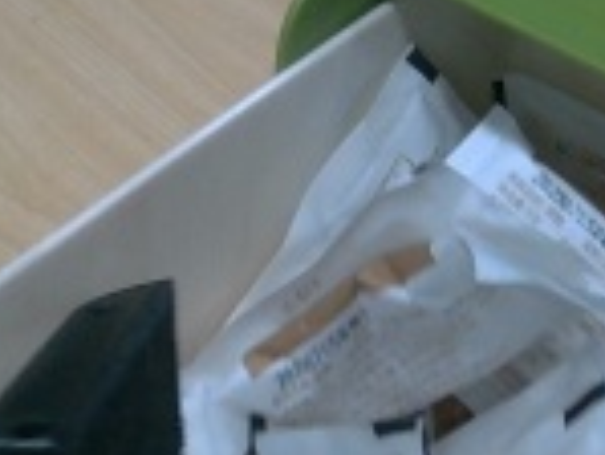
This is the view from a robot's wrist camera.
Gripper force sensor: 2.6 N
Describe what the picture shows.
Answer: A dark gripper finger is beside a white box filled with white printed packets, with a pale wooden surface and something green behind it.
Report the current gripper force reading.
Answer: 2.6 N
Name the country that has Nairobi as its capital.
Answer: Nairobi is the capital of Kenya.
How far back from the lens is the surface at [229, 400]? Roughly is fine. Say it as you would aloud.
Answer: fifteen centimetres
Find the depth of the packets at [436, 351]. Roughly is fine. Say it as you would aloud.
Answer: fifteen centimetres
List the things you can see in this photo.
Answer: White packets, white box, green object, dark gripper finger, wooden surface
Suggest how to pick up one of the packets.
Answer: Pinch a loose edge gently and lift slowly
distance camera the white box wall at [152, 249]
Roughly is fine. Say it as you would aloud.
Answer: fourteen centimetres
